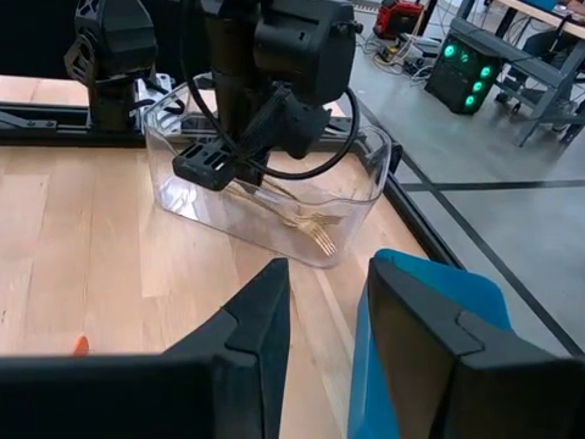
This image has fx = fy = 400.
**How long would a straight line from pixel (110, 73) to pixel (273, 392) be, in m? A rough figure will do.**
Around 0.48 m.

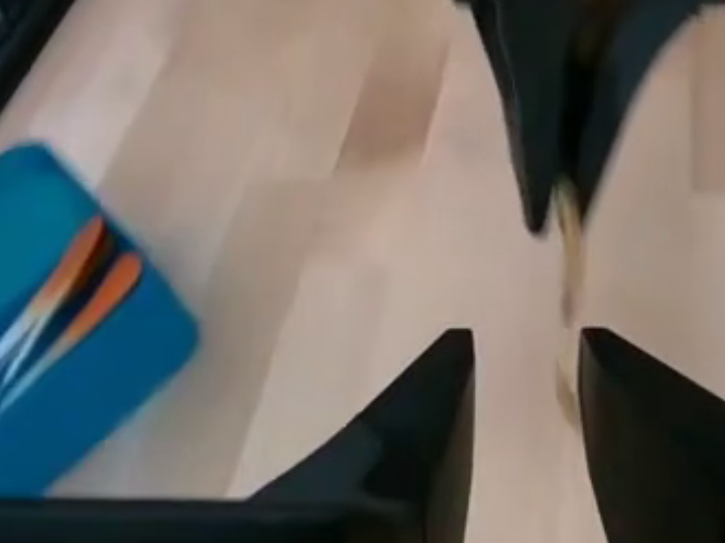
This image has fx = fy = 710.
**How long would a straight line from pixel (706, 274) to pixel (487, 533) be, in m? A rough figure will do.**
Around 0.15 m.

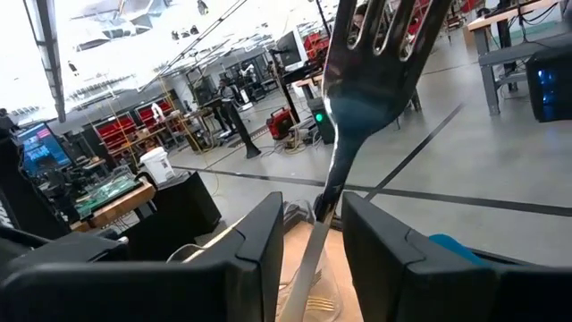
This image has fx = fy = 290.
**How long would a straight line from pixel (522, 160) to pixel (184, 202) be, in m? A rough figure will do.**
Around 2.55 m.

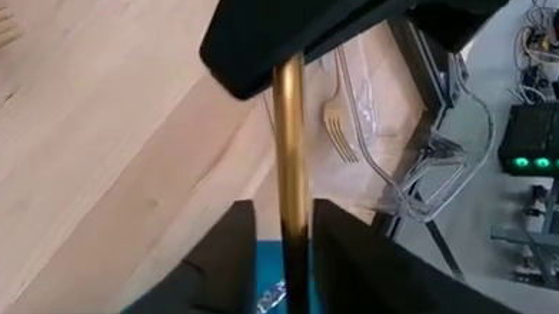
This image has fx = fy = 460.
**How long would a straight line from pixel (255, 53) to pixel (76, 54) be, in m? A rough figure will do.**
Around 0.19 m.

